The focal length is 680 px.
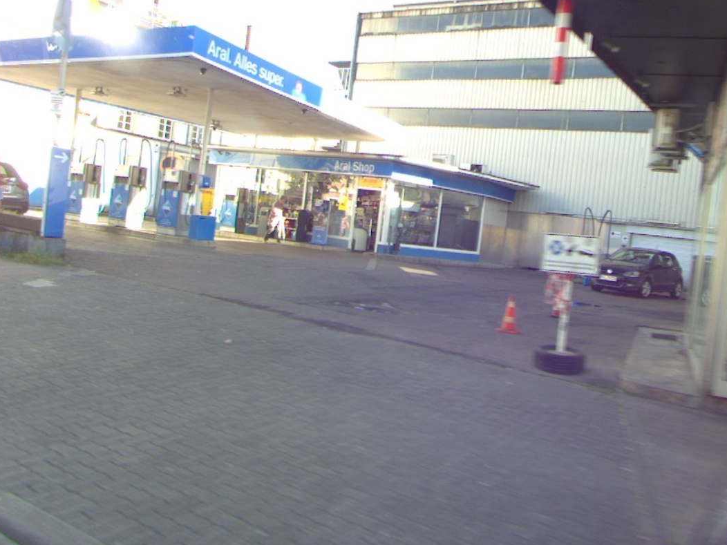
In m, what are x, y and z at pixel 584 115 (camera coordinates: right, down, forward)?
(8.96, -6.13, 26.73)

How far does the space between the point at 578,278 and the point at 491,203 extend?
804 inches

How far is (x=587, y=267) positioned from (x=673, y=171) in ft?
15.1

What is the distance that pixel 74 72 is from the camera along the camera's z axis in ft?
59.2

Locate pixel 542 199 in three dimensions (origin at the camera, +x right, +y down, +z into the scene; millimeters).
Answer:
(7439, -2899, 27573)

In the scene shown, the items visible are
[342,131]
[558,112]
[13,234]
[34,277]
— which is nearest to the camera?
[34,277]

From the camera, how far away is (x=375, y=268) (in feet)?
60.3

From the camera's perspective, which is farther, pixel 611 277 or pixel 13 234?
pixel 611 277

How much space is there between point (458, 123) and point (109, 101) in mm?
14504

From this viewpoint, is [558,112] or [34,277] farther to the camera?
[558,112]

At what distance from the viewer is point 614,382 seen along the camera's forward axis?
22.6 feet

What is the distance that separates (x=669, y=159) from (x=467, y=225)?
71.1 ft

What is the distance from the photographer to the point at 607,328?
11.3m

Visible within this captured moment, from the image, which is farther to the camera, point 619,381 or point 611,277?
point 611,277

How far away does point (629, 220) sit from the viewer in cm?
2555

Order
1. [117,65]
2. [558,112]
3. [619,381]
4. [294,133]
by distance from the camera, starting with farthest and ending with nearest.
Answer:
[558,112], [294,133], [117,65], [619,381]

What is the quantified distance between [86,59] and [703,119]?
13550mm

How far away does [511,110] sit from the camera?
28.4m

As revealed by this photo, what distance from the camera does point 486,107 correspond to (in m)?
29.1

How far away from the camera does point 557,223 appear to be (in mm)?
27261

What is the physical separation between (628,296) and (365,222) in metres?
10.6

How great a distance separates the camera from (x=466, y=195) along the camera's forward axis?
2578cm

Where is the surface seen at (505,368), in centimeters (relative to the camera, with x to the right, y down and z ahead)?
(152, 98, 722)
